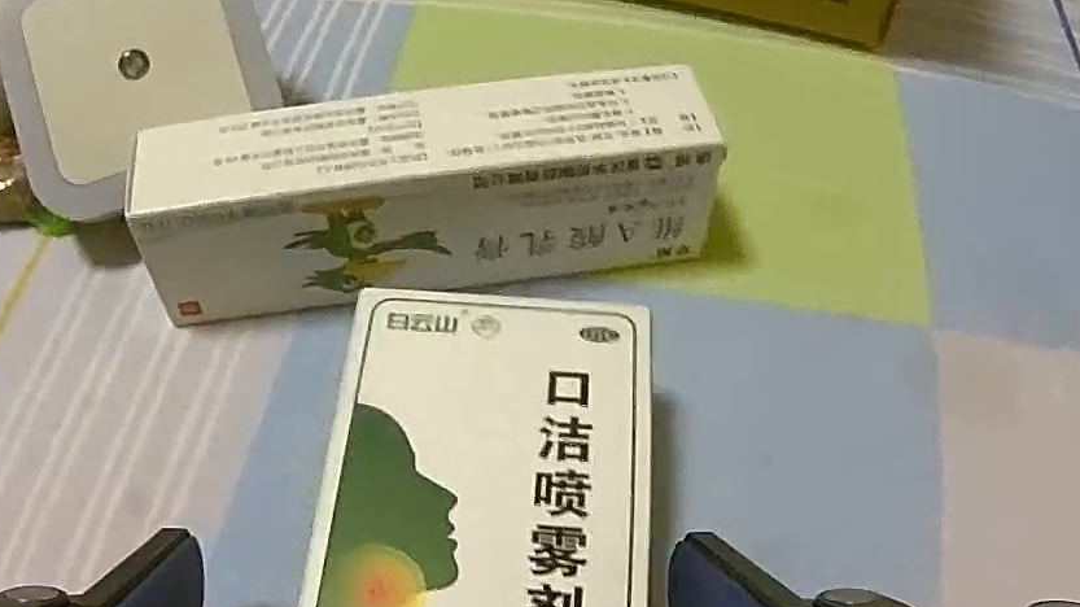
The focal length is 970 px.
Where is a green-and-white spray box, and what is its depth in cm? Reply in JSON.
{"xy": [476, 559], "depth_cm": 13.4}
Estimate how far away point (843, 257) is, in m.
0.22
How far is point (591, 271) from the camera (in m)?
0.22
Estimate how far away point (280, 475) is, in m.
0.20
